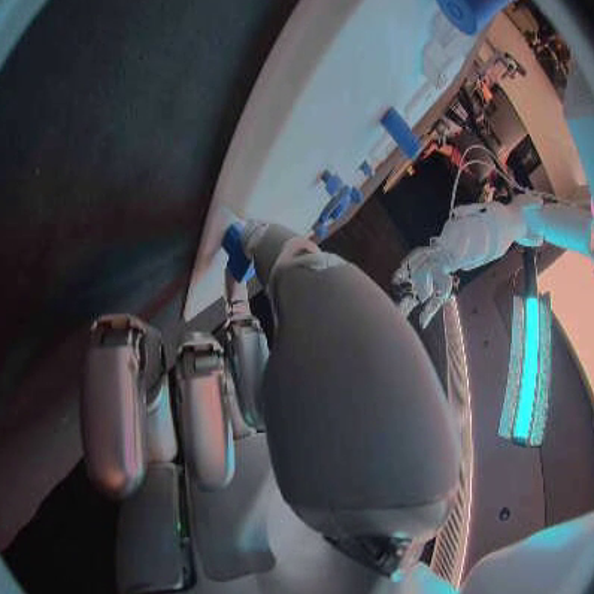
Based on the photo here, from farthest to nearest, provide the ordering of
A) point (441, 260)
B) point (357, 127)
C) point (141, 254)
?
point (441, 260)
point (357, 127)
point (141, 254)

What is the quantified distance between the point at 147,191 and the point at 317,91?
74 mm

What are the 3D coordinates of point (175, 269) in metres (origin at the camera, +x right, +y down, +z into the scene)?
(-0.077, -0.015, 0.114)

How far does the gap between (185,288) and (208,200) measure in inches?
2.72

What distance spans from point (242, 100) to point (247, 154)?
0.019 metres

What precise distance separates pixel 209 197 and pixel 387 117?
5.57 inches

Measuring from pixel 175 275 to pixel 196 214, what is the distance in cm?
4.1

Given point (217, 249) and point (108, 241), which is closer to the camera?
point (108, 241)

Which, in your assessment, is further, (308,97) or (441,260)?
(441,260)

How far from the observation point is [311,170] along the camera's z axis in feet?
0.397

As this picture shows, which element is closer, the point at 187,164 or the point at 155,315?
the point at 187,164

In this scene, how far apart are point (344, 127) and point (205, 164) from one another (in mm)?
82

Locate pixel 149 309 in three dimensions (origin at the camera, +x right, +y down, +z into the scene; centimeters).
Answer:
(-10.1, 0.6, 11.6)

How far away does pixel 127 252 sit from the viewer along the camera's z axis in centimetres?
7.2

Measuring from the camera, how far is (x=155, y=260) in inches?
3.66

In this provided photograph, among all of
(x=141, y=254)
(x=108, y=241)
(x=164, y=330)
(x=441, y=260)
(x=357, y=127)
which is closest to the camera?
(x=108, y=241)

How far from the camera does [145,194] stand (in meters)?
0.063

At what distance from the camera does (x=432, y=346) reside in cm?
170.8

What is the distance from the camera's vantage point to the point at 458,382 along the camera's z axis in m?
1.522

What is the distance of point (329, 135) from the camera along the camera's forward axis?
10.1 cm

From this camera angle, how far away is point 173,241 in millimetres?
96

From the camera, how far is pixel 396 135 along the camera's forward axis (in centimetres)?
13.2

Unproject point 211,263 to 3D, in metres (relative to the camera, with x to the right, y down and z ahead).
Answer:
(-0.061, -0.020, 0.136)
